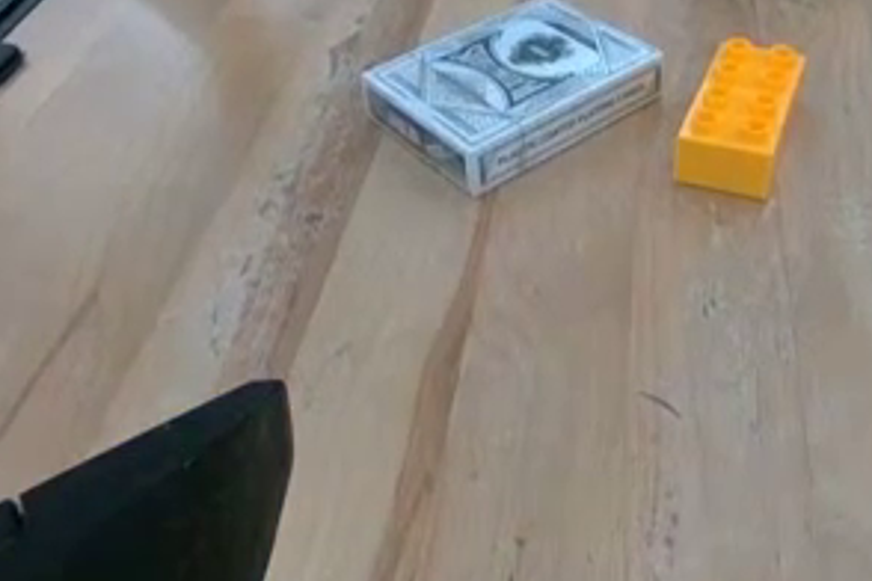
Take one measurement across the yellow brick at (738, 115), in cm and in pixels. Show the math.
Actual size ≈ 3.1 cm
Edges: (691, 104), (783, 127)
Size in the image = sqrt((783 - 691)^2 + (127 - 104)^2) = 95 px
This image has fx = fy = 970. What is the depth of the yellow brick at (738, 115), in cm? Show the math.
Depth = focal length * actual size / size in the image = 970 * 3.1 / 95 = 31.7 cm
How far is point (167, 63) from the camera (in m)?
0.395
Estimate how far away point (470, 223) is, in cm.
31.4
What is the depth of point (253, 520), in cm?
9.6
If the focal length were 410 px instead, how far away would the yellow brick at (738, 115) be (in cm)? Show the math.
Depth = focal length * actual size / size in the image = 410 * 3.1 / 95 = 13.4 cm
